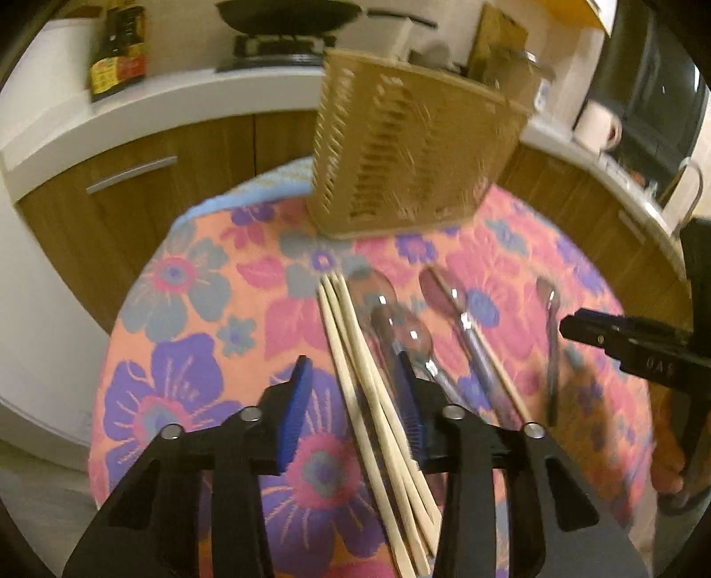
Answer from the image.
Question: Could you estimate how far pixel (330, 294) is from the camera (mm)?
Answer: Pixel (330, 294) sits about 188 mm away.

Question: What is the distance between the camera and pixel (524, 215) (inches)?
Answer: That's 13.2 in.

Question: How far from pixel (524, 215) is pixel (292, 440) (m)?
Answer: They're about 0.407 m apart.

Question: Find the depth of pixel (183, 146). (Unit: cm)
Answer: 25.4 cm, roughly.

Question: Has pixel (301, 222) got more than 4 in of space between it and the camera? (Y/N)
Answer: Y

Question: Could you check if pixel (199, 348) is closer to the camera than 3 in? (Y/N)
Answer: N

